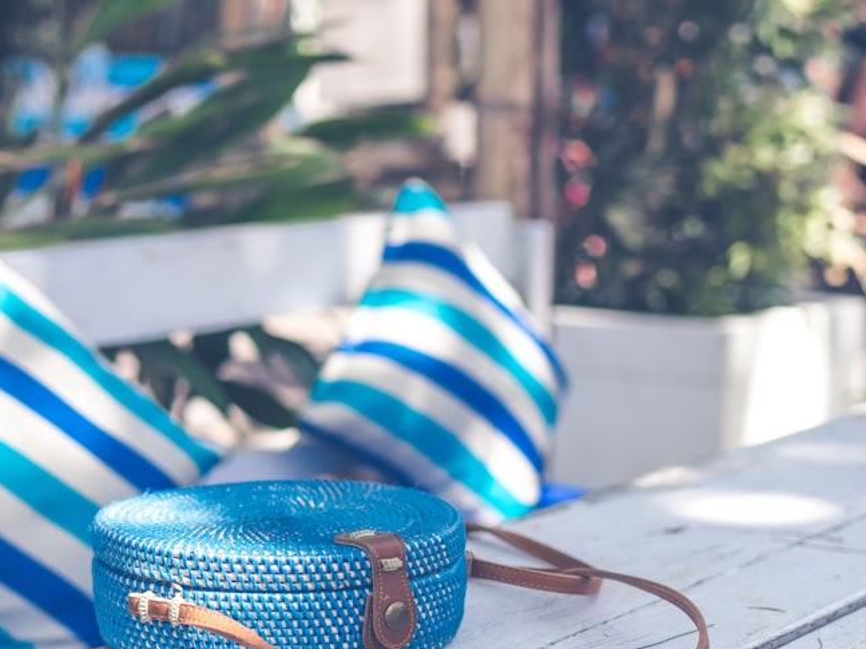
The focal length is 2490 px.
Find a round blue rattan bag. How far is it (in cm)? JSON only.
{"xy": [271, 572], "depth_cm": 145.9}
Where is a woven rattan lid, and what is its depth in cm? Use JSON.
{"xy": [271, 534], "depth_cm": 152.5}
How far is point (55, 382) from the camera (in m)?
1.95
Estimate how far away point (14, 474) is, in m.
1.91
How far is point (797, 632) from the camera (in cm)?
152.5
